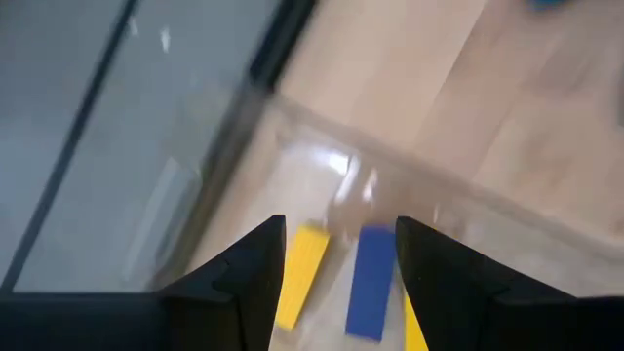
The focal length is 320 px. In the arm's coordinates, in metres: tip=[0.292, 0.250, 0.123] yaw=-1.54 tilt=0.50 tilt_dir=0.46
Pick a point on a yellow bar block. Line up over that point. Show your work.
Yellow bar block: pixel (306, 250)
Spot straight below the gripper: (367, 221)
Gap right in the picture ≈ -0.043 m
Gap up in the picture ≈ -0.020 m
Picture right, in the arm's axes = (cos(yaw), sin(yaw)) = (cos(-1.54), sin(-1.54)) = (0.031, -1.000)
Picture up, in the arm's axes = (-sin(yaw), cos(yaw)) = (1.000, 0.031)
Move = gap right × picture right + gap up × picture up = -0.043 × (0.031, -1.000) + (-0.020) × (1.000, 0.031) = (-0.021, 0.042) m
Target = tip + move = (0.292, 0.250) + (-0.021, 0.042) = (0.271, 0.292) m
Length of the move = √((-0.021)² + 0.042²) = 0.047 m
Lined up already (within 0.02 m)? 0.047 ≥ 0.02, so no
